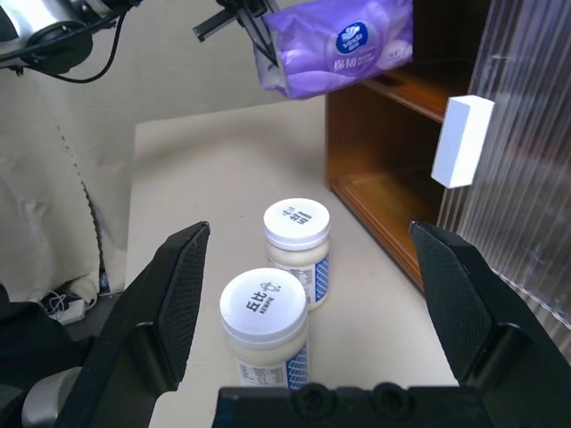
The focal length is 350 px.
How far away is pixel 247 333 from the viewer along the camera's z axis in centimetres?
18.2

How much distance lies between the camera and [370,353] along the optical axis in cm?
26.4

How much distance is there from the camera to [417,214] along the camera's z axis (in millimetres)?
387

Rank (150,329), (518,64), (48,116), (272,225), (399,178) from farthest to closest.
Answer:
(48,116) → (399,178) → (272,225) → (518,64) → (150,329)

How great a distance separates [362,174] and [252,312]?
298 mm

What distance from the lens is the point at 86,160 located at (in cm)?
96.4

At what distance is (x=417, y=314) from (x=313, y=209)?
12.5 centimetres

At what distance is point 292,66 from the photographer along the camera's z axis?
0.272 metres

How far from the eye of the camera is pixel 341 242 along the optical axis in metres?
0.366

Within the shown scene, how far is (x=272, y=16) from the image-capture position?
27.0 centimetres

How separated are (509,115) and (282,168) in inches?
13.84

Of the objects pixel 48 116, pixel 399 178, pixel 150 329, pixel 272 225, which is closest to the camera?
pixel 150 329

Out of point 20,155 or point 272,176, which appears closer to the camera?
point 272,176

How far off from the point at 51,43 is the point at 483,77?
1.142 feet

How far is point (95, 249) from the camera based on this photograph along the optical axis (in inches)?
43.76

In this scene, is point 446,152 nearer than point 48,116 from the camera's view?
Yes

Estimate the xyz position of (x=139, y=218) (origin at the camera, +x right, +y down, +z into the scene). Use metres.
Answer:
(-0.169, 0.005, 0.420)

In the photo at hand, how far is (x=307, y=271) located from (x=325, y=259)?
0.017 m

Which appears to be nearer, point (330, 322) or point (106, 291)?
point (330, 322)

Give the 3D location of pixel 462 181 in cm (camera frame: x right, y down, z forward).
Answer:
(11.0, -1.9, 21.1)

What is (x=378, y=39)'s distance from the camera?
0.889 ft

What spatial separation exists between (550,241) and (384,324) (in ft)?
0.461

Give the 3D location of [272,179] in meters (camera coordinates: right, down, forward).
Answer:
(-0.011, -0.047, 0.488)
